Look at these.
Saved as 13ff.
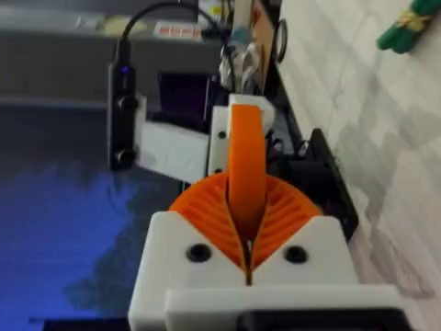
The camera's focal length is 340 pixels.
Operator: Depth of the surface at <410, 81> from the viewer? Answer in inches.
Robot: Approx. 12.7 inches
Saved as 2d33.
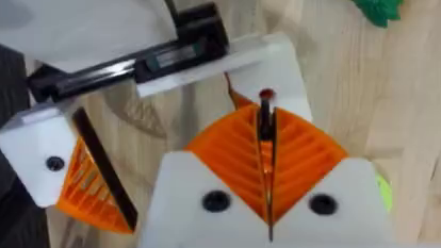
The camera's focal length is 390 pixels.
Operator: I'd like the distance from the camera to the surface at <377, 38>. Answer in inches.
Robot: Approx. 15.1 inches
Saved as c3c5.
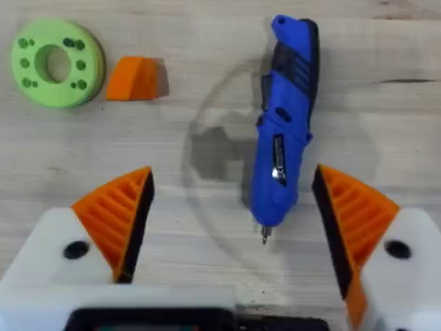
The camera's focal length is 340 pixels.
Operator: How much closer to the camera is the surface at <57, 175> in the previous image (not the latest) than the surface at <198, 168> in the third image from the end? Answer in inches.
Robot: 5.2 inches
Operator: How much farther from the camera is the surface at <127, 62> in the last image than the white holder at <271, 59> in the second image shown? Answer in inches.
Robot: 3.5 inches
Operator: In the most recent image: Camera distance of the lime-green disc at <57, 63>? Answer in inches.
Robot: Approx. 14.0 inches
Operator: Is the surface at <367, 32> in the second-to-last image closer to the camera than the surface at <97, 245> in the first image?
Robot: Yes
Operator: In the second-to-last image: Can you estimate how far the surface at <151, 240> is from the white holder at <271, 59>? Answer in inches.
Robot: Approx. 4.9 inches
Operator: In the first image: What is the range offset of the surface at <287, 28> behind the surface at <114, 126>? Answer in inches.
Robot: Approx. 16.1 inches
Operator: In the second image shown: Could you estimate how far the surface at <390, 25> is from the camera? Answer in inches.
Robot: Approx. 14.8 inches
